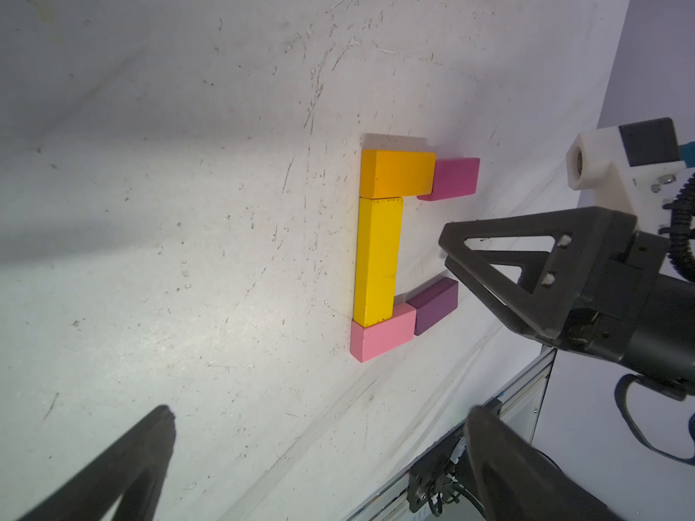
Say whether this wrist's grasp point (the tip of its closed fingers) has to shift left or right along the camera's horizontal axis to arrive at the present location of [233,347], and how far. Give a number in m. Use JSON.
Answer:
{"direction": "left", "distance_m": 0.063}

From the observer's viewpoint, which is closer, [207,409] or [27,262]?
[27,262]

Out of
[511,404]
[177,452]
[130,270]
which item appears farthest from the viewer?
[511,404]

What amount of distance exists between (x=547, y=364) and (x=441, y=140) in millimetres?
565

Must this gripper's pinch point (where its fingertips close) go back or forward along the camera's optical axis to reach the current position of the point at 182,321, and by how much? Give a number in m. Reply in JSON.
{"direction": "forward", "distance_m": 0.058}

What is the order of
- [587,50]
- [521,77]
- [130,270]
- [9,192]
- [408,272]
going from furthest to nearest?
1. [587,50]
2. [521,77]
3. [408,272]
4. [130,270]
5. [9,192]

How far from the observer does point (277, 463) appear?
0.741 ft

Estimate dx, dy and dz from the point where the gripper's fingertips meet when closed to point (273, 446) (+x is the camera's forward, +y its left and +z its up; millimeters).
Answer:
(123, 48, -83)

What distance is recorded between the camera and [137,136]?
0.396 ft

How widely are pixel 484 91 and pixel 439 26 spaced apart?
7.7cm

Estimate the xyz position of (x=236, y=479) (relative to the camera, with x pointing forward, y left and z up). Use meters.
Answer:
(0.205, 0.080, -0.146)

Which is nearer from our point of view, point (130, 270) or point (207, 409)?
point (130, 270)

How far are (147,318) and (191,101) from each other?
103mm

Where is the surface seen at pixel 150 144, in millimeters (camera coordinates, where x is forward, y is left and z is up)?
(124, 89, 49)

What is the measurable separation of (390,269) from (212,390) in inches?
5.63

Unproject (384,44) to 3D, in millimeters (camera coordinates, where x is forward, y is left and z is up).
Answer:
(187, -22, 129)

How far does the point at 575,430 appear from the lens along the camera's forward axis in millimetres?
636

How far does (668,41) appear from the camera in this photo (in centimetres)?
41.7

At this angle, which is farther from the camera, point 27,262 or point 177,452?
point 177,452

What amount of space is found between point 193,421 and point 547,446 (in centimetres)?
79.3

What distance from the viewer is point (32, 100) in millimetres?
98

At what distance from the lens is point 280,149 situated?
6.40 inches

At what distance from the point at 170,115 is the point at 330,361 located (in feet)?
0.608

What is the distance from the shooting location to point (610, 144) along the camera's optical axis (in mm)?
204

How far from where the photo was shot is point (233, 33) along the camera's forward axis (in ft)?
0.438

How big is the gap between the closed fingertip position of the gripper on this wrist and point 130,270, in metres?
0.112

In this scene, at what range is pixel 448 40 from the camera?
22.2 cm
